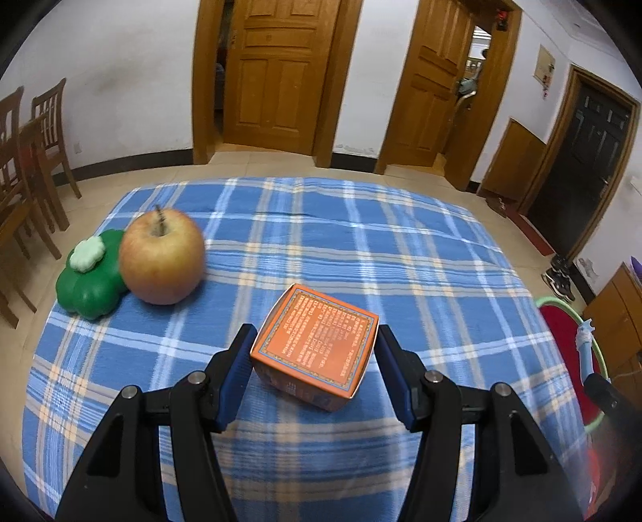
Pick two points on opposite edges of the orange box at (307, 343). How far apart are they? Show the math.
Real size ≈ 4.9 cm
Edge pixels: (262, 325), (365, 368)
Size in pixels = √((365 - 262)² + (368 - 325)²) = 112 px
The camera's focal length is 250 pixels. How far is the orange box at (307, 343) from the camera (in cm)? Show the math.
Distance = focal length × real size / size in pixels = 250 × 4.9 / 112 = 10.9 cm
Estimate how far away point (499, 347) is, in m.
0.179
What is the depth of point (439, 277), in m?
0.232
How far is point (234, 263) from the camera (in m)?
0.202
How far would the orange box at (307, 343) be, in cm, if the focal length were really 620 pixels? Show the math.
Distance = focal length × real size / size in pixels = 620 × 4.9 / 112 = 27.1 cm
